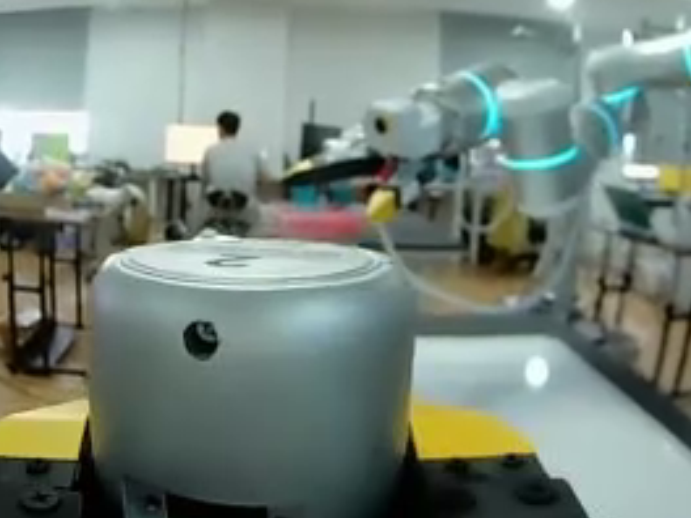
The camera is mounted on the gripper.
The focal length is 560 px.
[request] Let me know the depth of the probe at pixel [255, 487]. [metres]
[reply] 0.07
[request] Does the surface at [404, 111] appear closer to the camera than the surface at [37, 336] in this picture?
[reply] Yes
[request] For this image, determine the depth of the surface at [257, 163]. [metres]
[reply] 4.27
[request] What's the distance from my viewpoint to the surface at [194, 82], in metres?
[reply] 4.86
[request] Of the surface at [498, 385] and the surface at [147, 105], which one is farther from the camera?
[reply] surface at [147, 105]
